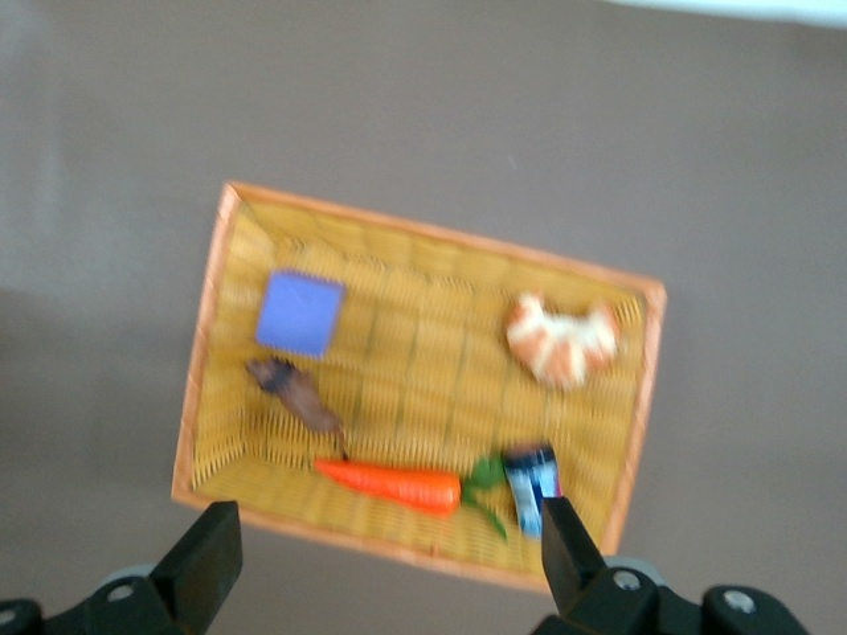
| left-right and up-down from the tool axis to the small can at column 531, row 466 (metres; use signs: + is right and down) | (0.108, 0.107) |
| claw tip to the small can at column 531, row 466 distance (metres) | 0.325 |
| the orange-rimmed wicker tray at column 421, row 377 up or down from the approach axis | down |
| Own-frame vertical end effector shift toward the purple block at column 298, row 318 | up |
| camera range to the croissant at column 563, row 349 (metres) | 0.452 |
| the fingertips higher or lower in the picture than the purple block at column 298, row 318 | lower |
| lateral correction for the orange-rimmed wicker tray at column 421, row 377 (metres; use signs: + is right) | 0.009 |
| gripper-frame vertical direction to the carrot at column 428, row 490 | down |
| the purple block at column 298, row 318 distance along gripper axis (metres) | 0.279 |
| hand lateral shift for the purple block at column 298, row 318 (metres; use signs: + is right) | -0.096 |
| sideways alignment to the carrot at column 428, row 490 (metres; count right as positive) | 0.015 |
